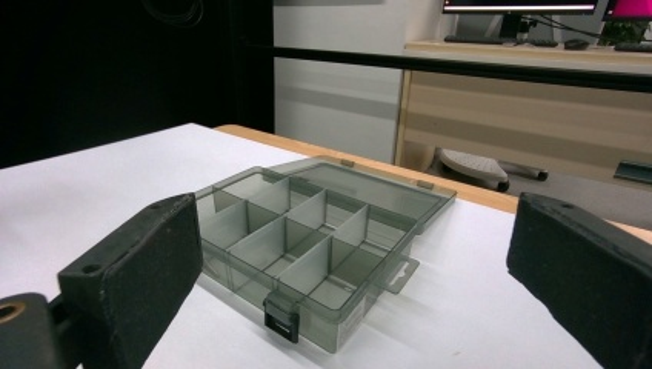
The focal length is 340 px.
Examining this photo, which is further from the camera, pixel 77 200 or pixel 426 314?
pixel 77 200

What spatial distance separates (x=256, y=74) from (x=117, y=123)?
0.64m

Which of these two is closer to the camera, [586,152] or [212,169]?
[212,169]

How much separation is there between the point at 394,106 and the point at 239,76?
2.170 feet

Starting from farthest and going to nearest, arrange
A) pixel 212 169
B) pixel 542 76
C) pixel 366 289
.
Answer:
pixel 542 76
pixel 212 169
pixel 366 289

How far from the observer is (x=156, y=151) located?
21.17 inches

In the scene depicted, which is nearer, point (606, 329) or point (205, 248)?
point (606, 329)

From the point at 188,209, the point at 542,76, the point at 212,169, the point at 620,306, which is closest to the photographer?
the point at 620,306

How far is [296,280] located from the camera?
0.776ft

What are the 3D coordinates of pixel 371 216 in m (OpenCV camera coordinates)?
(0.042, 0.029, 0.309)

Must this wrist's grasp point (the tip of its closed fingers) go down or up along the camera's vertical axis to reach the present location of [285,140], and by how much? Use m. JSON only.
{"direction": "up", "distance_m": 0.090}

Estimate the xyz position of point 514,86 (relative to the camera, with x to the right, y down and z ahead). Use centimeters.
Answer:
(65.4, -33.7, 115.0)

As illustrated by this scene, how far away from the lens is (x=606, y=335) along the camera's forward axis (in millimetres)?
66

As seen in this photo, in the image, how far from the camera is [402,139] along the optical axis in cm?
149.3

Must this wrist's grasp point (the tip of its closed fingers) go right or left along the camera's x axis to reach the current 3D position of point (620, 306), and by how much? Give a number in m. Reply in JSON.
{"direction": "right", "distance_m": 0.047}

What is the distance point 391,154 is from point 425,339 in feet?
4.44

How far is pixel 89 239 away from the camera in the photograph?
12.57 inches

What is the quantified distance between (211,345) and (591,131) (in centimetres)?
128.3

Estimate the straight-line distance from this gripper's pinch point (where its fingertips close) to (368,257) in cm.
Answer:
14.2

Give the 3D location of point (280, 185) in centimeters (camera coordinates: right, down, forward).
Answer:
(-4.6, 0.1, 34.8)

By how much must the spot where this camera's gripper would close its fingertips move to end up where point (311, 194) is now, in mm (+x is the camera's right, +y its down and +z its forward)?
(-23, 4, 237)

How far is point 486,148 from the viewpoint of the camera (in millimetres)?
1288

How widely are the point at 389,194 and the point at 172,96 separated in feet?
3.27

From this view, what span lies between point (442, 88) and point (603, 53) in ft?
1.64

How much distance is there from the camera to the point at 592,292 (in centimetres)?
6.8

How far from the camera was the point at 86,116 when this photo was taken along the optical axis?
0.93 meters

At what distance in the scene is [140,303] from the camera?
0.211 ft
